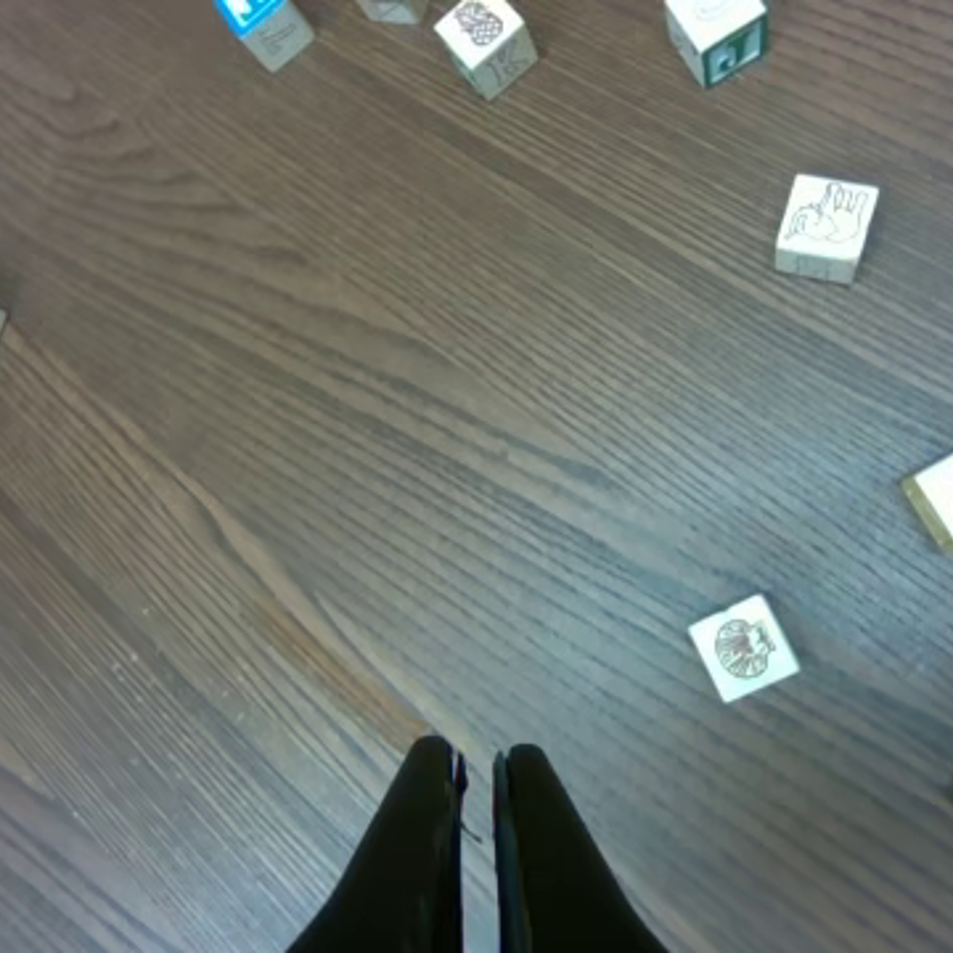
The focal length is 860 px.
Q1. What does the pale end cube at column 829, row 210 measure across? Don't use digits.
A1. three centimetres

